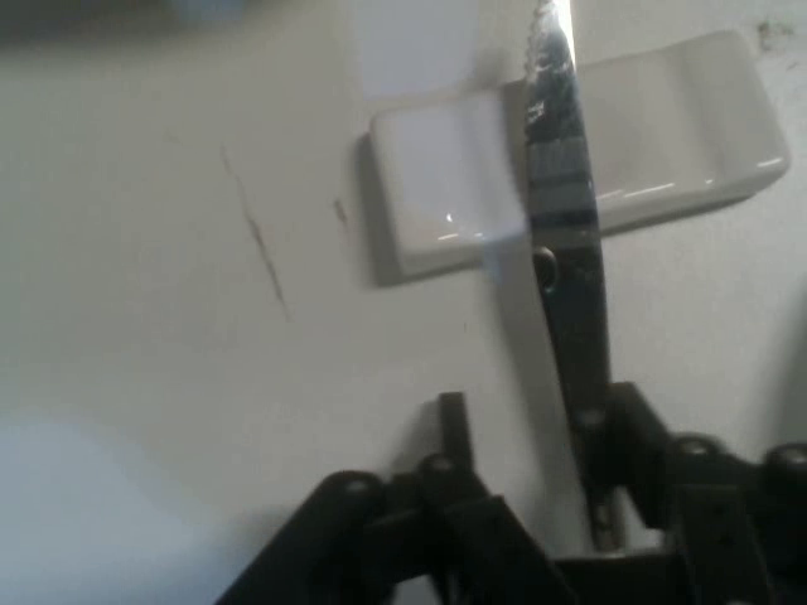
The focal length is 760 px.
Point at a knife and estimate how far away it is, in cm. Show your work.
Position in the image: (561, 202)
Endpoints: (537, 279), (603, 272)
Apparent size = √((603 - 537)² + (279 - 272)²) = 66 px
Actual size ≈ 1.6 cm
Distance from the camera = focal length × actual size / apparent size = 760 × 1.6 / 66 = 18.4 cm
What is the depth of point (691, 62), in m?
0.193
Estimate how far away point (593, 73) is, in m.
0.192
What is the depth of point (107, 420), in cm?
19.3
